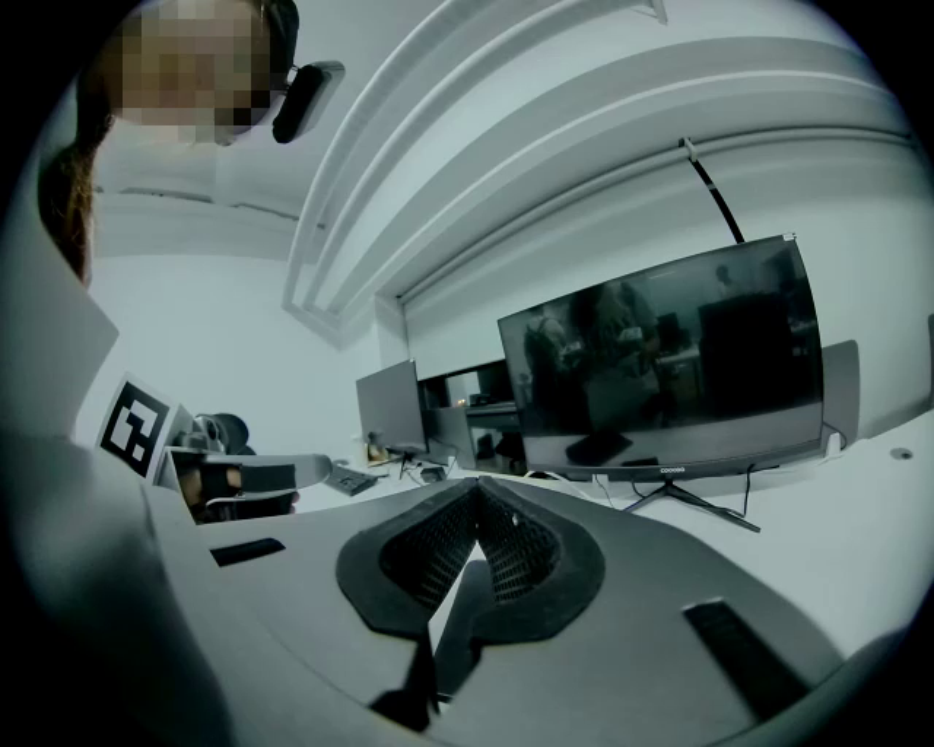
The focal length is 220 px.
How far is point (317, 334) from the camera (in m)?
1.688
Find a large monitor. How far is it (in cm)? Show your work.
Location: (387, 396)
Edge pixels: (384, 370), (396, 451)
Size in the image = sqrt((396 - 384)**2 + (451 - 370)**2) = 82 px
True size ~ 36.5 cm
Distance = focal length * true size / size in the image = 220 * 36.5 / 82 = 97.9 cm
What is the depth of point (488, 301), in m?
1.023
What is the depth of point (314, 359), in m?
1.640
